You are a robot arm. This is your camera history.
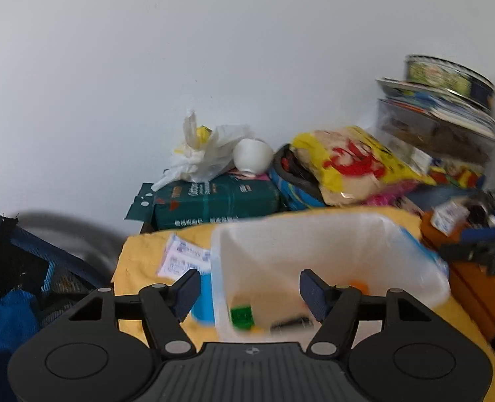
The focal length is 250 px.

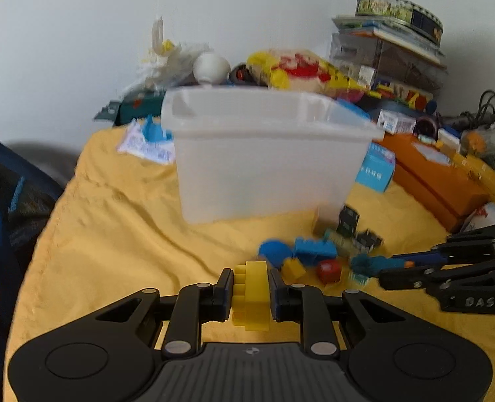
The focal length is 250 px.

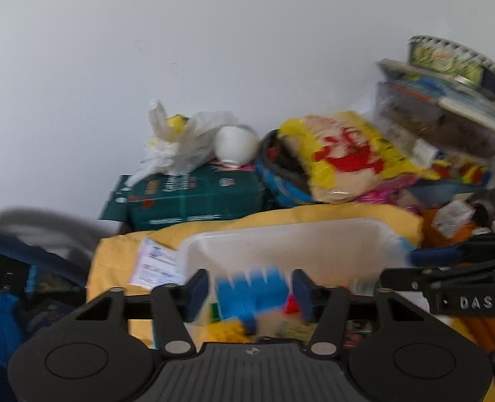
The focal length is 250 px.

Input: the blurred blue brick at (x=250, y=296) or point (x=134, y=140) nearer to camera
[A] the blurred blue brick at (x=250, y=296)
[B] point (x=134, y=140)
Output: A
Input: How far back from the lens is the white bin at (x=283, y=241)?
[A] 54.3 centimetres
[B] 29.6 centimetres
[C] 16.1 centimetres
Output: B
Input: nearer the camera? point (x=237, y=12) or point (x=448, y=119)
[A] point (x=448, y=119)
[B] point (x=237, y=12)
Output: A
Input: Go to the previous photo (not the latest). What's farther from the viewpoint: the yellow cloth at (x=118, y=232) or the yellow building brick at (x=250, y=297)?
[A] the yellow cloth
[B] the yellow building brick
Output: A
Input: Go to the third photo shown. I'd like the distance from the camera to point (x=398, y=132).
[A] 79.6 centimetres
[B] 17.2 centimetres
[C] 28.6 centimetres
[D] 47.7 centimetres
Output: D
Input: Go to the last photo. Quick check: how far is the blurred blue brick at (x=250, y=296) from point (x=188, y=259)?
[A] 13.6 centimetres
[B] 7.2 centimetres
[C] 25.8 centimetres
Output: A
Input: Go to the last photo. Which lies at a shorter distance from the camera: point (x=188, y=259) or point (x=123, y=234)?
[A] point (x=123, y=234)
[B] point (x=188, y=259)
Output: B
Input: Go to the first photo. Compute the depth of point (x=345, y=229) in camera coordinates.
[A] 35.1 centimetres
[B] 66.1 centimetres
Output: A
